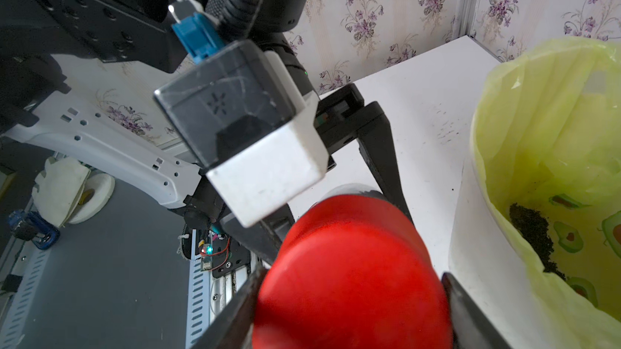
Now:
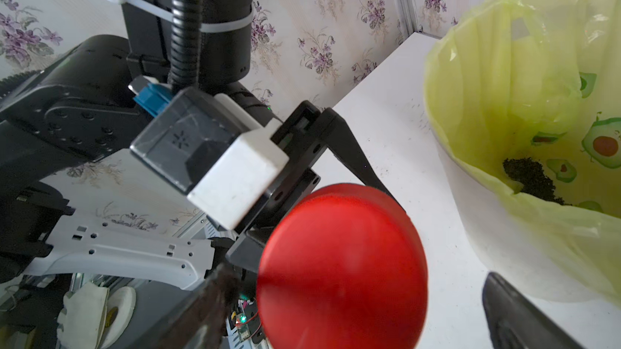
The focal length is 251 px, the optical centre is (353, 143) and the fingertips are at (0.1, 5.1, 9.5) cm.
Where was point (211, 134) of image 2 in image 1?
[258, 109]
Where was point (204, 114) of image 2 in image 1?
[256, 81]
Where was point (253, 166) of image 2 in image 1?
[295, 164]
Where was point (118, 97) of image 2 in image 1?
[148, 5]
